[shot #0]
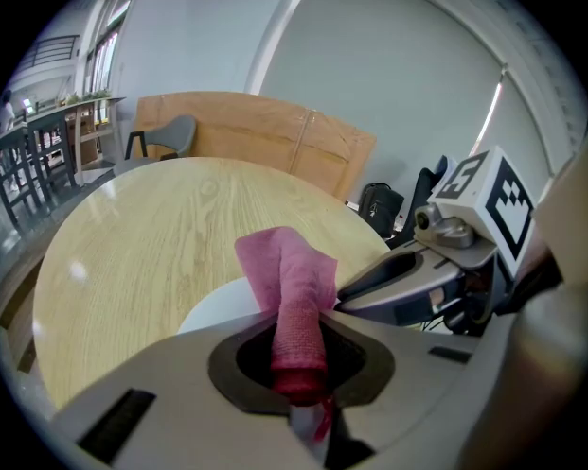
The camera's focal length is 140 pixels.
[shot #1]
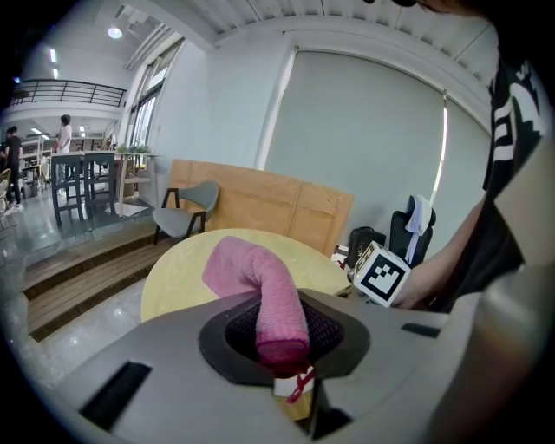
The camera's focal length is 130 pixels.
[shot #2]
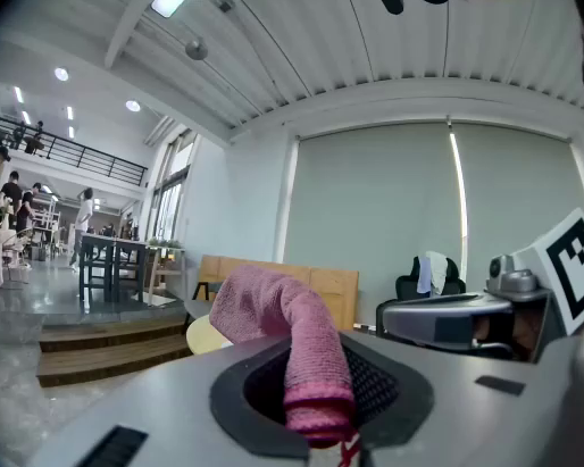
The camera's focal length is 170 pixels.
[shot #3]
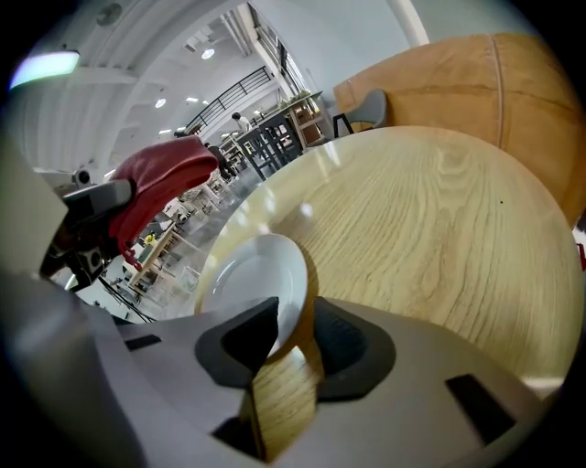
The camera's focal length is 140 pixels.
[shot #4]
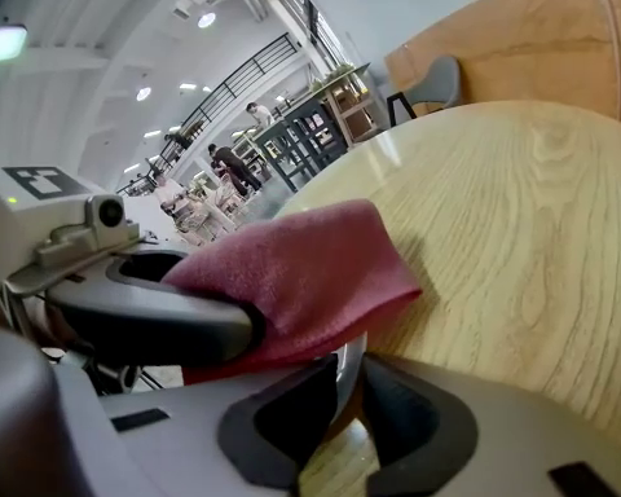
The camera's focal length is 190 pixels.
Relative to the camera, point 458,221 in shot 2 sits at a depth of 1.034 meters.
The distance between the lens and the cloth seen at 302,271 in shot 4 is 0.092 meters.
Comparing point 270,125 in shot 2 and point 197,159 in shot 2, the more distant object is point 197,159 in shot 2.
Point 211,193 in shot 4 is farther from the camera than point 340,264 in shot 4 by 2.987 meters.
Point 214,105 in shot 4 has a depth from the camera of 4.375 meters.
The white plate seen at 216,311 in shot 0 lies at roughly 0.094 meters from the camera.
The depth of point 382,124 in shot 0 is 0.742 meters.
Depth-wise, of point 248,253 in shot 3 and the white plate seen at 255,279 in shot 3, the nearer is the white plate seen at 255,279 in shot 3.
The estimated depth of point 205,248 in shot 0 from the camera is 0.143 meters.
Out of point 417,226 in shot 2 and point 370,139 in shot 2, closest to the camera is point 417,226 in shot 2.
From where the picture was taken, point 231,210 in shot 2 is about 2.197 meters away.
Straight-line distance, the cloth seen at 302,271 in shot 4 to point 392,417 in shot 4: 0.079 meters.
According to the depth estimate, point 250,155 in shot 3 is 2.146 meters from the camera.
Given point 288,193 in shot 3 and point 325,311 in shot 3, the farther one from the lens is point 288,193 in shot 3.
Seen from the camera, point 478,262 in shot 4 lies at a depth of 0.092 meters.
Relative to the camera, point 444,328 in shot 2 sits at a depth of 0.077 meters.
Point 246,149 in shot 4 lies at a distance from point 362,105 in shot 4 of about 4.146 meters.
